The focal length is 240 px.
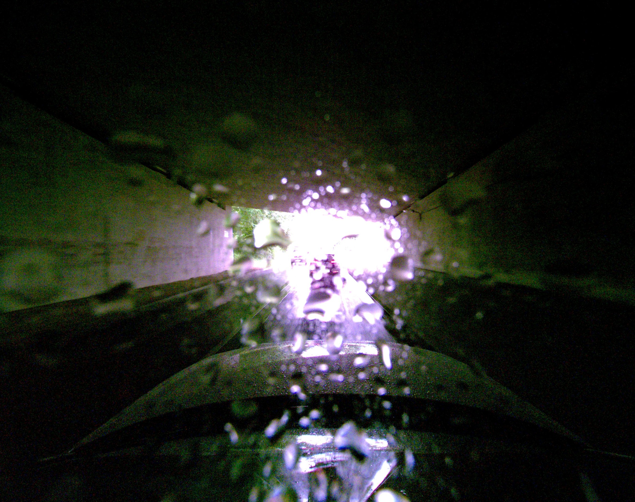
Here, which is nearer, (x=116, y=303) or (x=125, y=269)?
(x=116, y=303)

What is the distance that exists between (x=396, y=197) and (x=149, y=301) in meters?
15.1

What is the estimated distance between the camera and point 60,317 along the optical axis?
5.43 meters

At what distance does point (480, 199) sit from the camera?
388 inches

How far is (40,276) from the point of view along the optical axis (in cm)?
622

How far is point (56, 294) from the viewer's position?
659 centimetres

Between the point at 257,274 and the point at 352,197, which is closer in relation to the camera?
the point at 257,274

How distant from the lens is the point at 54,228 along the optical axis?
662cm

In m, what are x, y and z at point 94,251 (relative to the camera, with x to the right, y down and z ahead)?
(-7.39, 0.05, 7.71)

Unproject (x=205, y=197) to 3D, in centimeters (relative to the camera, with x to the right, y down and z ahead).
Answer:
(-793, -347, 1620)

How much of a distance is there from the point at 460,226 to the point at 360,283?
555 centimetres

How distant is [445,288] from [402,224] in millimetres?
12282

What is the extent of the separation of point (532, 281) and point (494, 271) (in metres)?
1.64

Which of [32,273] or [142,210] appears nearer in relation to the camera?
[32,273]

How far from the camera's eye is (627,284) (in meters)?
5.11

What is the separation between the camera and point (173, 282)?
37.5 ft

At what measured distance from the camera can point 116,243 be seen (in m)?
8.56

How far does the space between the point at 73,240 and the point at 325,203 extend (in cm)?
1391

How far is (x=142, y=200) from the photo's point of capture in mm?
9898

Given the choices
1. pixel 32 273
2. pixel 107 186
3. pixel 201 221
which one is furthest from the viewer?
pixel 201 221

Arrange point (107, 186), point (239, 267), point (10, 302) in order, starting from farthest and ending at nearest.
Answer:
point (239, 267) → point (107, 186) → point (10, 302)

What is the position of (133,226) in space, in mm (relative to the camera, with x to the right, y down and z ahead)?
(-7417, -915, 9374)

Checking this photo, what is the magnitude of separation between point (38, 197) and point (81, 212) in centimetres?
111
